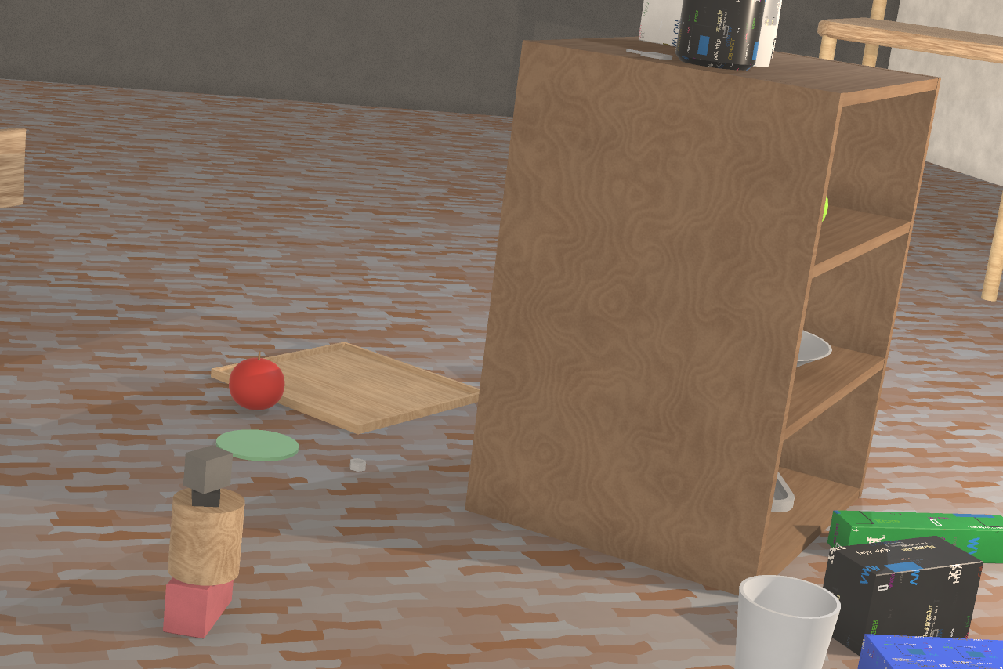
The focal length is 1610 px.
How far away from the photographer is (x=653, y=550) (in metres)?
1.562

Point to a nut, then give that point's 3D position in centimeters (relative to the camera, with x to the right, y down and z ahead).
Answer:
(357, 464), at (-15.4, 13.9, 172.3)

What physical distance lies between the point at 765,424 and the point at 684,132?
0.910 feet

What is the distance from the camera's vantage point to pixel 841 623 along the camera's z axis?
57.04 inches

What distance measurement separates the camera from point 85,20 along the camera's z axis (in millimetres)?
4239

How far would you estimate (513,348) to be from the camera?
1.596m

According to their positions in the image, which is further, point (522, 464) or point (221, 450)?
point (522, 464)

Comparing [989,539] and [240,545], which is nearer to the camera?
[240,545]

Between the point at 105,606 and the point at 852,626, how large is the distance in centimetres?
65.0

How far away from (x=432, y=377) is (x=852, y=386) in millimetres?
595

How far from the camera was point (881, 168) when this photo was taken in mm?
1759

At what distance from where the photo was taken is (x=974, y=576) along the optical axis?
1.472m

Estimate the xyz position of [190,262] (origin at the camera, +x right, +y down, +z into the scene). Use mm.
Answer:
(-488, -114, 2536)

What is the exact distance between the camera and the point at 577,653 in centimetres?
136.8

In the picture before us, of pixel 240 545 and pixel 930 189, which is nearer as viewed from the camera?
pixel 240 545

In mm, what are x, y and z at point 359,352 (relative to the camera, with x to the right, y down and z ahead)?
(-189, 23, 2144)

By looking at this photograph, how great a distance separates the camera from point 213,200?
9.922 ft

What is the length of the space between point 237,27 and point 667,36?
287.2 centimetres

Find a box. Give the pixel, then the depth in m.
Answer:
[902,526], 1.658 m
